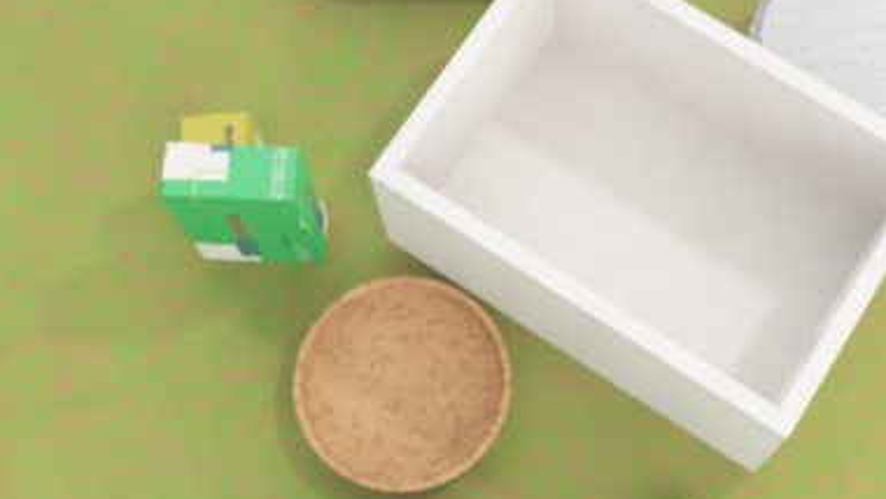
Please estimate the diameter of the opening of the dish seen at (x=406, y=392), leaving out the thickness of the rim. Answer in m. 0.08
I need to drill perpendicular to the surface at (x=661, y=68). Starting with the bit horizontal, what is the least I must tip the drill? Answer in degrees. 0
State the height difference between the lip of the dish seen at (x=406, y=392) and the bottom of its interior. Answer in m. 0.01
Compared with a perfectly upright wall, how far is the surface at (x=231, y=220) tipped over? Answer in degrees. 0
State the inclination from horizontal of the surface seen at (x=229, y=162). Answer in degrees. 0
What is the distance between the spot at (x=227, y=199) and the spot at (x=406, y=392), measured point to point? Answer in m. 0.12
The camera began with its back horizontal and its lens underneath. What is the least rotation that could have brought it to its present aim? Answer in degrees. 17
